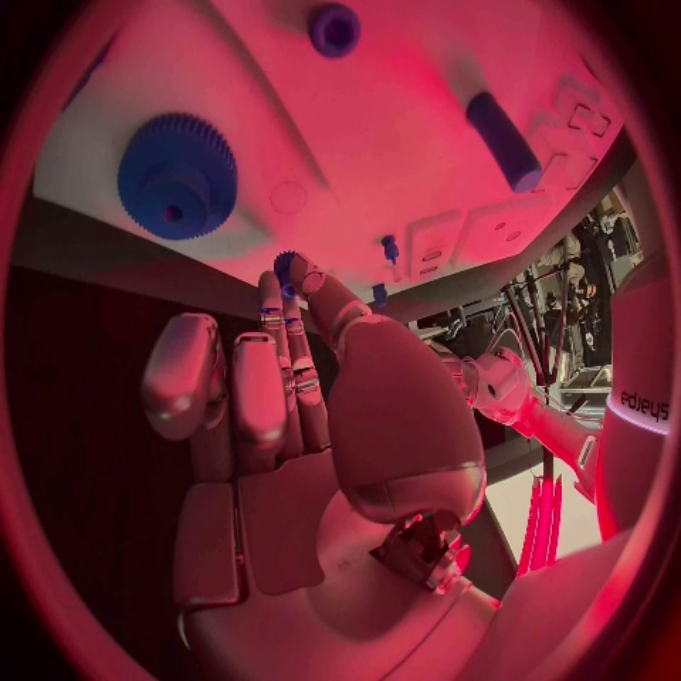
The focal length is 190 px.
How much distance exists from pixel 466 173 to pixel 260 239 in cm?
15.4

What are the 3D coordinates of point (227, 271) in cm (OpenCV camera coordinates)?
(-9.7, -5.0, 15.3)

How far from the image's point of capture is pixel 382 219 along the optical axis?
13.9 cm

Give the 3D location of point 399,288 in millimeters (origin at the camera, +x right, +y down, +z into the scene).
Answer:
(105, -67, 297)

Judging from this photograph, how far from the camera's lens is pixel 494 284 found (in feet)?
1.36

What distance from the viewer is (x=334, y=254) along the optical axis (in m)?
0.17

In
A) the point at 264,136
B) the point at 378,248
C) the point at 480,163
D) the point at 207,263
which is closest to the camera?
the point at 264,136

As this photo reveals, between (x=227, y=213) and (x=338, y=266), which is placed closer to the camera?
(x=227, y=213)

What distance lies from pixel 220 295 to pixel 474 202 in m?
0.27

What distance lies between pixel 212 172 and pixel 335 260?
13.6cm

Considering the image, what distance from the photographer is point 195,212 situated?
0.07 meters

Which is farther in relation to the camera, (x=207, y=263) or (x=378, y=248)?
(x=378, y=248)

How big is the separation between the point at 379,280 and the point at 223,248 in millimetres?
193

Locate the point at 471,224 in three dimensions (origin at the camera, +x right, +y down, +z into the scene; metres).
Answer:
(0.132, -0.090, 0.145)

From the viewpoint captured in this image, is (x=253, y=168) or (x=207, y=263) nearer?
(x=253, y=168)

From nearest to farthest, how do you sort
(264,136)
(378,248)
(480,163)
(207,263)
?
(264,136)
(480,163)
(207,263)
(378,248)

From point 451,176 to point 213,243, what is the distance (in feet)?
0.57

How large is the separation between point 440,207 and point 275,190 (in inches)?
5.09

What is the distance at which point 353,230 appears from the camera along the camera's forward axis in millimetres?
147

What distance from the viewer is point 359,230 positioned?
0.489 feet

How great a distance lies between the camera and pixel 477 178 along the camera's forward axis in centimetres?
9.8

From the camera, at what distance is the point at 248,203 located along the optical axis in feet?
0.32

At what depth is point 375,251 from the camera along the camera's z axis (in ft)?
0.61
